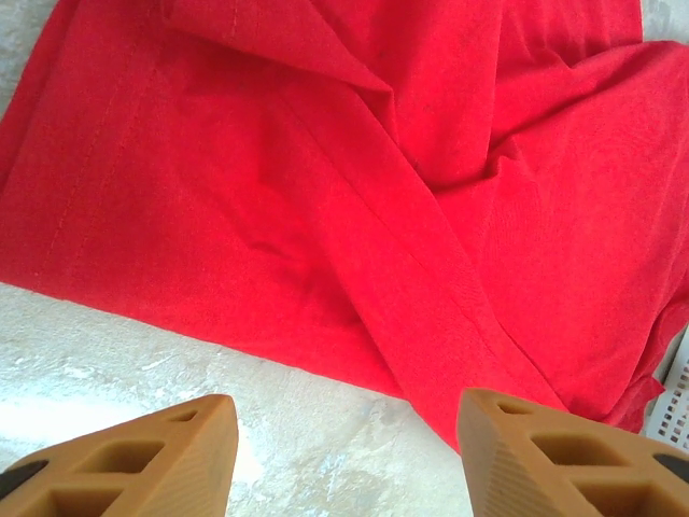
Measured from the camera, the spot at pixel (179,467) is 2.5 in away.
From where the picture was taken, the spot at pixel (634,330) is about 14.5 in away.
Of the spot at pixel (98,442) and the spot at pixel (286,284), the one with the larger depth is the spot at pixel (286,284).
